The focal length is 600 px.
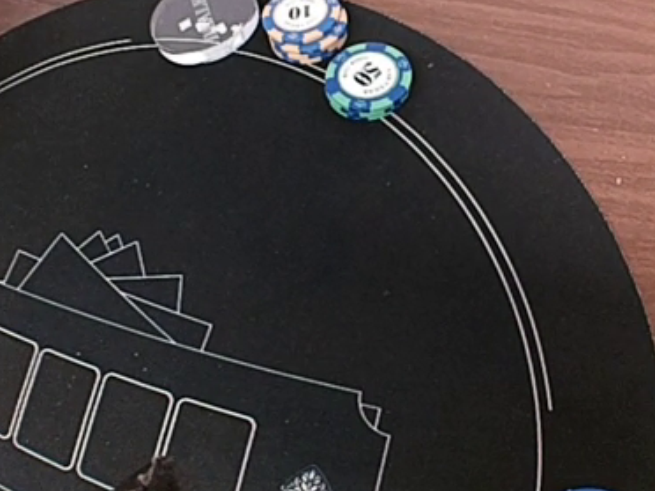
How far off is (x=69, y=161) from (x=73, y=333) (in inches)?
3.54

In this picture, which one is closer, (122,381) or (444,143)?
(122,381)

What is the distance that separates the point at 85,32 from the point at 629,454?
1.148 feet

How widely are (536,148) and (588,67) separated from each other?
0.06 m

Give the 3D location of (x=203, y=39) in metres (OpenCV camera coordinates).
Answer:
(-0.066, -0.104, 0.293)

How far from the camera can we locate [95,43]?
0.32 metres

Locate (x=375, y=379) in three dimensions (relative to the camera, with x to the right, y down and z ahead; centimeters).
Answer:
(1.7, 5.0, 22.1)

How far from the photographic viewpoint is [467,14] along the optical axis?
28.8 cm

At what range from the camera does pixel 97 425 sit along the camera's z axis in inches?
8.99

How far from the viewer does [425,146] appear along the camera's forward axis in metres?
0.26

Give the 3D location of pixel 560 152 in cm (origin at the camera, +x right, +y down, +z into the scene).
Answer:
(10.3, -4.1, 24.8)

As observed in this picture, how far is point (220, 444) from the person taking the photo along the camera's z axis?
8.63 inches

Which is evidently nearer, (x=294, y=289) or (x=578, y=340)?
(x=578, y=340)

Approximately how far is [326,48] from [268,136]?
0.05 metres

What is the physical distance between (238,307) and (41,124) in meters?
0.16

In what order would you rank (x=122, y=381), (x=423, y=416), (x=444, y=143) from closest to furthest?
(x=423, y=416) → (x=122, y=381) → (x=444, y=143)

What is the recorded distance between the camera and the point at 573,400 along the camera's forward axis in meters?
0.20

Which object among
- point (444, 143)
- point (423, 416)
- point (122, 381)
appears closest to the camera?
point (423, 416)

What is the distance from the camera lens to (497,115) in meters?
0.26

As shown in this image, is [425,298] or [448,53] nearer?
[425,298]

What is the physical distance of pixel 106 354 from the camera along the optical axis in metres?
0.24

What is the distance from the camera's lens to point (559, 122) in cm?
25.5

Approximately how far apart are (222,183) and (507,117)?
13.2cm
